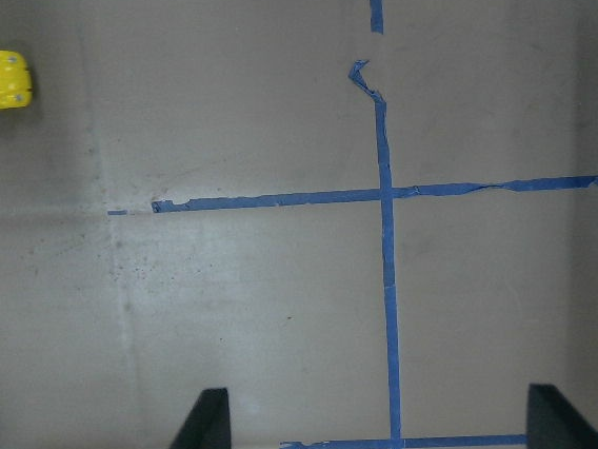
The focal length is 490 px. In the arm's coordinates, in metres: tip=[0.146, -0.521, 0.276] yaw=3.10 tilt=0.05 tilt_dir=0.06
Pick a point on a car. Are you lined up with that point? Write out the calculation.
Car: pixel (15, 75)
Spot straight below the gripper: (369, 254)
Gap right in the image ~ -0.295 m
Gap up in the image ~ 0.161 m
Image right, in the arm's axes = (cos(yaw), sin(yaw)) = (cos(3.10), sin(3.10)) = (-0.999, 0.042)
Image up, in the arm's axes = (-sin(yaw), cos(yaw)) = (-0.042, -0.999)
Move = gap right * image right + gap up * image up = -0.295 * (-0.999, 0.042) + 0.161 * (-0.042, -0.999) = (0.288, -0.173) m
Target = tip + move = (0.146, -0.521) + (0.288, -0.173) = (0.434, -0.694) m
Distance to move = sqrt(0.288**2 + (-0.173)**2) = 0.336 m
Lined up (within 0.02 m)? 0.336 >= 0.02, so no
